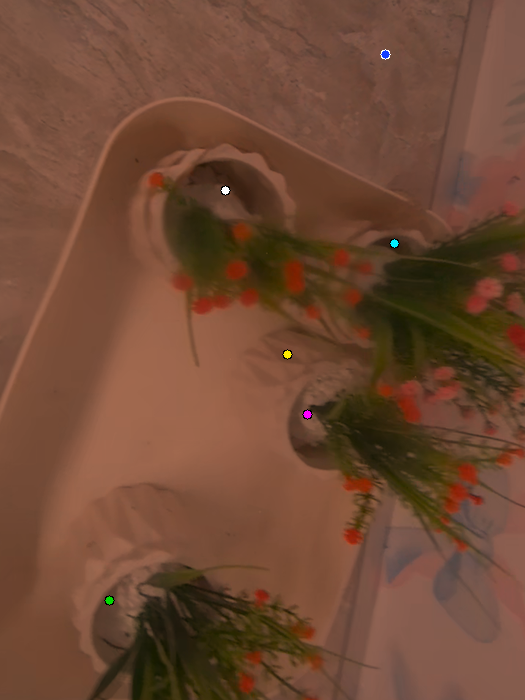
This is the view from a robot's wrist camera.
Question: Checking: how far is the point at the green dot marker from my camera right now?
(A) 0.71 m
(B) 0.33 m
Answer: B

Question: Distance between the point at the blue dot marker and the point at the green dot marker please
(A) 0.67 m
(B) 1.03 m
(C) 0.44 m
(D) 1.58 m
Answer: C

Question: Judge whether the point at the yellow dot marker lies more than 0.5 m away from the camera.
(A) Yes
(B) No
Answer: B

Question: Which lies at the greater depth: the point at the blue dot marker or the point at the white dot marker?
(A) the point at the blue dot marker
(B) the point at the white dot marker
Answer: A

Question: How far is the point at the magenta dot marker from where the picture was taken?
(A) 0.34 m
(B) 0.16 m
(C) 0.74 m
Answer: A

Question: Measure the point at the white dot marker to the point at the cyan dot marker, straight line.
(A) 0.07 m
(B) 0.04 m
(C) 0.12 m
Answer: C

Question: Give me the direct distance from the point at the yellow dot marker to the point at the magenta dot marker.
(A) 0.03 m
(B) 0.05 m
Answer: B

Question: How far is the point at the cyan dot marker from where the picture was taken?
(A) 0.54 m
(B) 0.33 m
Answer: B

